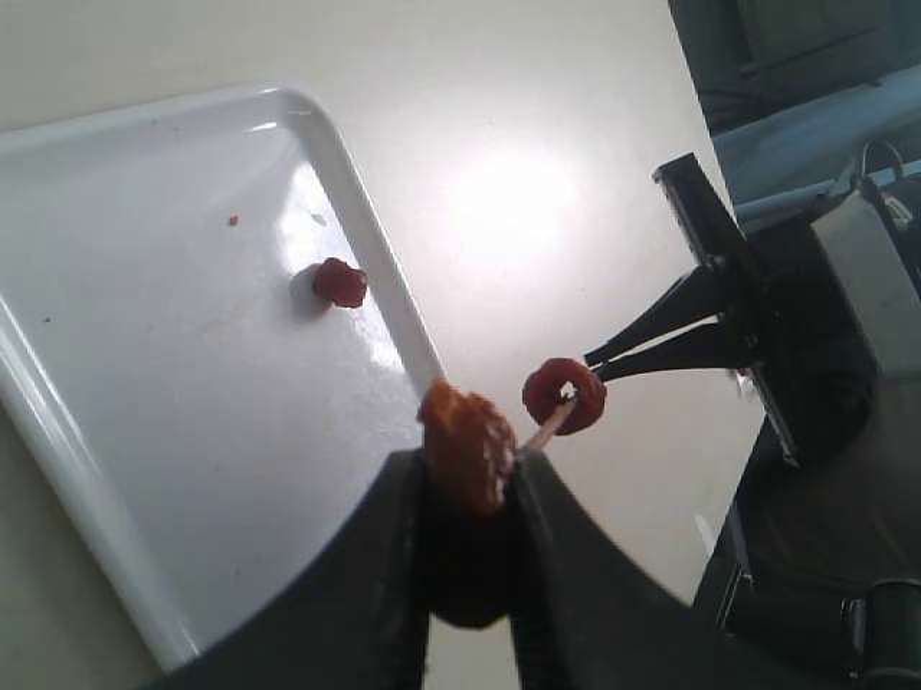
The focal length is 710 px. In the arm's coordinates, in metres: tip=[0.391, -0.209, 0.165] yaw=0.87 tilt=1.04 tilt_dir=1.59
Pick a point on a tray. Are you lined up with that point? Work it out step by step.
Tray: pixel (87, 473)
Spot straight below the gripper: (12, 497)
Offset right in the picture ≈ 0.021 m
Offset up in the picture ≈ 0.007 m
Picture right, in the arm's axes = (cos(yaw), sin(yaw)) = (cos(0.87), sin(0.87)) = (0.645, 0.764)
Picture up, in the arm's axes = (-sin(yaw), cos(yaw)) = (-0.764, 0.645)
Move = offset right · picture right + offset up · picture up = 0.021 · (0.645, 0.764) + 0.007 · (-0.764, 0.645) = (0.008, 0.021) m
Target = tip + move = (0.391, -0.209) + (0.008, 0.021) = (0.399, -0.188) m
Distance to move = √(0.008² + 0.021²) = 0.022 m
Lined up (within 0.02 m)? 0.022 ≥ 0.02, so no
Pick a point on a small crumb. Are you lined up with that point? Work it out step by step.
Small crumb: pixel (232, 219)
Spot straight below the gripper: (12, 497)
Offset right in the picture ≈ 0.070 m
Offset up in the picture ≈ 0.117 m
Picture right, in the arm's axes = (cos(yaw), sin(yaw)) = (cos(0.87), sin(0.87)) = (0.645, 0.764)
Picture up, in the arm's axes = (-sin(yaw), cos(yaw)) = (-0.764, 0.645)
Move = offset right · picture right + offset up · picture up = 0.070 · (0.645, 0.764) + 0.117 · (-0.764, 0.645) = (-0.044, 0.129) m
Target = tip + move = (0.391, -0.209) + (-0.044, 0.129) = (0.347, -0.080) m
Distance to move = √((-0.044)² + 0.129²) = 0.136 m
Lined up (within 0.02 m)? 0.136 ≥ 0.02, so no
